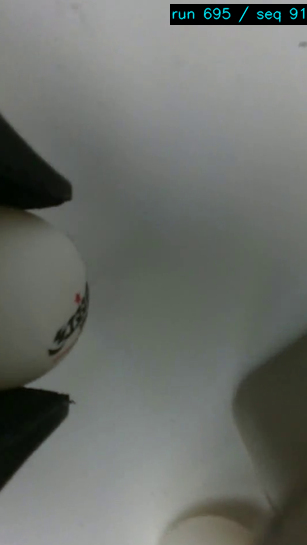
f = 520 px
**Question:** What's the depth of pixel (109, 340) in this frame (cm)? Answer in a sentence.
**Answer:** Its depth is about 16.6 cm.

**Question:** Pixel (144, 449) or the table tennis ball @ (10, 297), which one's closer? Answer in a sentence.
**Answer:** The table tennis ball @ (10, 297) sits closer.

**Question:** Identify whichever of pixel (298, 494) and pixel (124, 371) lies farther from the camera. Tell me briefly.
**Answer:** Probably pixel (124, 371).

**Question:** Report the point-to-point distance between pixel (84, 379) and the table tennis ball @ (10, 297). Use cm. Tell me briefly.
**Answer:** Looks like 7.4 cm.

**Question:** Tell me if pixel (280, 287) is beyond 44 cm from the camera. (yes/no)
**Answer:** no

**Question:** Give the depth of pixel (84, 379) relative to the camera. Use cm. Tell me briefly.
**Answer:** 16.5 cm or so.

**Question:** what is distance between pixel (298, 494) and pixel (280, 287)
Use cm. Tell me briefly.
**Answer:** About 10.4 cm, straight-line.

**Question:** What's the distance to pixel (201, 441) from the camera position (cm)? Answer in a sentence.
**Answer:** It's about 18.0 cm away.

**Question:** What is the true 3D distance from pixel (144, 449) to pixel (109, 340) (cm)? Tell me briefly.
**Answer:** Best guess: 4.1 cm.

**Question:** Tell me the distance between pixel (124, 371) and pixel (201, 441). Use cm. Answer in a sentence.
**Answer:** It comes to 3.9 cm.

